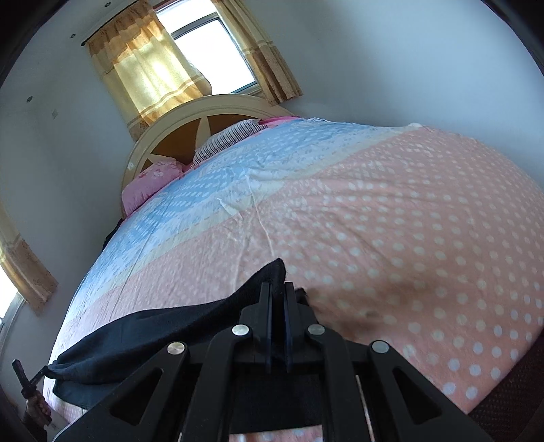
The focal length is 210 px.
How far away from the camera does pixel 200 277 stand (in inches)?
11.56

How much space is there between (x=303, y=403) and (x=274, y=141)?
892 millimetres

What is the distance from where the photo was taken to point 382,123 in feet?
4.345

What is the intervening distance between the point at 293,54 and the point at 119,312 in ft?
6.994

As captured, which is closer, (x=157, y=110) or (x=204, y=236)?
(x=204, y=236)

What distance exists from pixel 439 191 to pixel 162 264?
0.516 meters

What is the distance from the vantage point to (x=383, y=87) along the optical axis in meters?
1.044

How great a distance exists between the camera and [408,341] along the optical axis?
0.383 feet

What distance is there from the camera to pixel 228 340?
0.227 feet

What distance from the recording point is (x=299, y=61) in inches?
55.41

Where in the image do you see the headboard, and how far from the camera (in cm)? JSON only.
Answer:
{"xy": [163, 135], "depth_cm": 151.0}

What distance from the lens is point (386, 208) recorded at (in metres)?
0.222

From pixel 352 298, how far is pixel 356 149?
1.160 ft

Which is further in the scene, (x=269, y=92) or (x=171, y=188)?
(x=269, y=92)

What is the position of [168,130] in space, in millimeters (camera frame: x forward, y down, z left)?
(1496, -915, 929)

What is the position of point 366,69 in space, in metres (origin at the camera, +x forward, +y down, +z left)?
(1.066, -1.208, -0.672)

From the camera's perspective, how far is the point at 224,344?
0.067 metres

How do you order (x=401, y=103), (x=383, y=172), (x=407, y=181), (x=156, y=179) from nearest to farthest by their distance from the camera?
(x=407, y=181) → (x=383, y=172) → (x=401, y=103) → (x=156, y=179)
